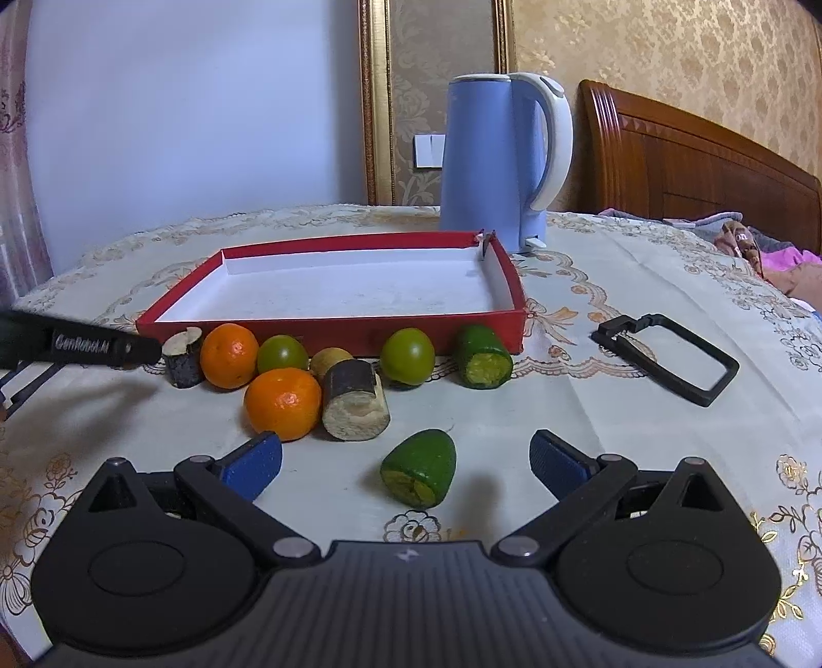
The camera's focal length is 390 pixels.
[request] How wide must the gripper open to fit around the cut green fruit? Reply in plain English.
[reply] My estimate is 3.8 centimetres.
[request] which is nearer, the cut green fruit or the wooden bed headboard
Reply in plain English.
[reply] Going with the cut green fruit.
